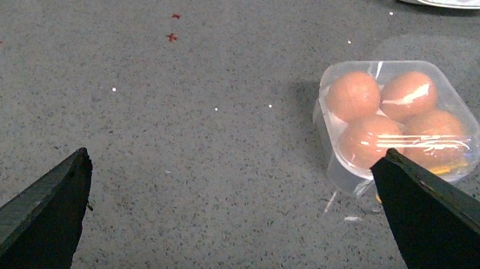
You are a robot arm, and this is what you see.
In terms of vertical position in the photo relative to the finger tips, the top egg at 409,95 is further up.
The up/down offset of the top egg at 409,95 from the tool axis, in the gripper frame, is 74mm down.
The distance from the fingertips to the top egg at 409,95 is 236mm.
